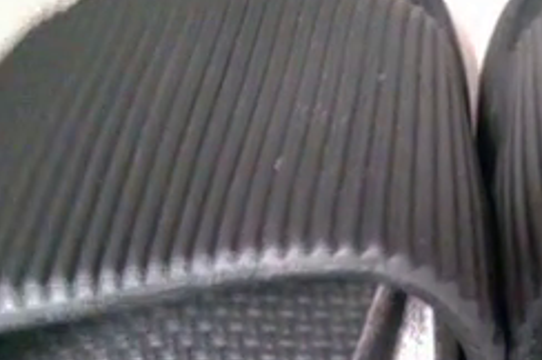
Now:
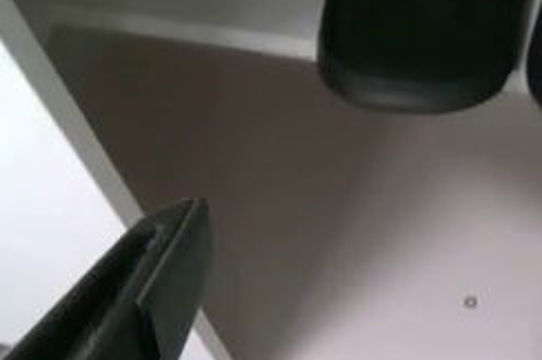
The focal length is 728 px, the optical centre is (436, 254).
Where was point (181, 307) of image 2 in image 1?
on the gripper
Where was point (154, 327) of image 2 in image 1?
on the gripper
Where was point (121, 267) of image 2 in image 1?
on the gripper
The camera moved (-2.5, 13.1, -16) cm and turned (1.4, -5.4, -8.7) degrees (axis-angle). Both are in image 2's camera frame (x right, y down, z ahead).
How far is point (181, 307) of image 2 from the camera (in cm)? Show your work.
In image 1: it moves with the camera, so can't triangulate
Depth ≈ 11.8 cm
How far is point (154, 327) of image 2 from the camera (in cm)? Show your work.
In image 1: it moves with the camera, so can't triangulate
Depth ≈ 10.6 cm
